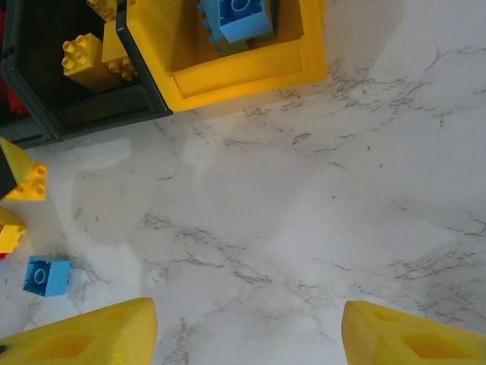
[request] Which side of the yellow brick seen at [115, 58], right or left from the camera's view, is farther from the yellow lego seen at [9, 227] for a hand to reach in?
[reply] right
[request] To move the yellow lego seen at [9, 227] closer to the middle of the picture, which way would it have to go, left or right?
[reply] right
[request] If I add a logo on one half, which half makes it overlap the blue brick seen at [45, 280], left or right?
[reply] left
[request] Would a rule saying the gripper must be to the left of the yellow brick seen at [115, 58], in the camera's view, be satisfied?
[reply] no
